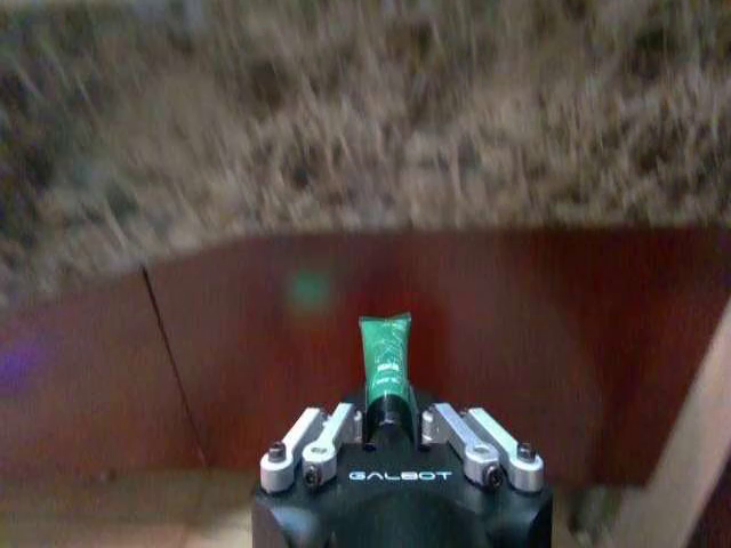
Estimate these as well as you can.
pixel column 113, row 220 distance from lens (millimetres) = 495
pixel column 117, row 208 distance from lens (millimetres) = 488
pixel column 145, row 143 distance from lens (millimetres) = 457
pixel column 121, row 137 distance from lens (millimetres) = 454
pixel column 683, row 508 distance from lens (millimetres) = 574
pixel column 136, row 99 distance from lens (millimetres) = 438
